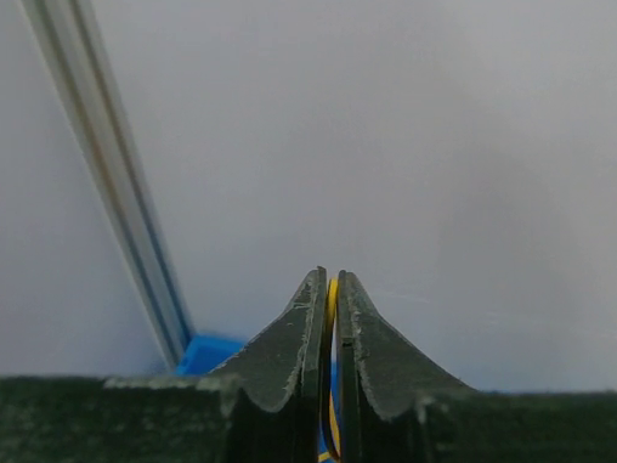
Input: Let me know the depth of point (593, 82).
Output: approx. 30.3 cm
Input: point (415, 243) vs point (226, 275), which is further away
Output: point (226, 275)
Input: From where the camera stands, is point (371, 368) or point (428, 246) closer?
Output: point (371, 368)
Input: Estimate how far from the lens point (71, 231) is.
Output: approx. 45.0 cm
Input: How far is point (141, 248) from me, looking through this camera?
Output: approx. 52.0 cm
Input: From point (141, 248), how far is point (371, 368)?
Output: approx. 47.2 cm
